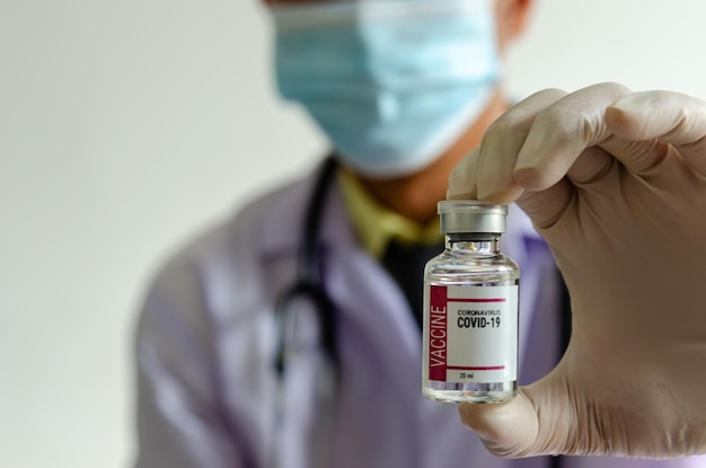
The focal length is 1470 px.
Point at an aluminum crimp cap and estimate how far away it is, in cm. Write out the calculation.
Position in the image: (471, 217)
Edges: (439, 214), (505, 218)
Size in the image = sqrt((505 - 439)^2 + (218 - 214)^2) = 66 px
Physical size ≈ 2.0 cm
Depth = focal length * physical size / size in the image = 1470 * 2.0 / 66 = 44.5 cm
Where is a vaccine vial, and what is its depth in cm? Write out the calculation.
Position in the image: (471, 308)
Edges: (469, 400), (471, 202)
Size in the image = sqrt((471 - 469)^2 + (400 - 202)^2) = 198 px
Physical size ≈ 5.9 cm
Depth = focal length * physical size / size in the image = 1470 * 5.9 / 198 = 43.8 cm
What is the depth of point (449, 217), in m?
0.442
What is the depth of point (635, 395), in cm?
46.9
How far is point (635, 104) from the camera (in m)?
0.424
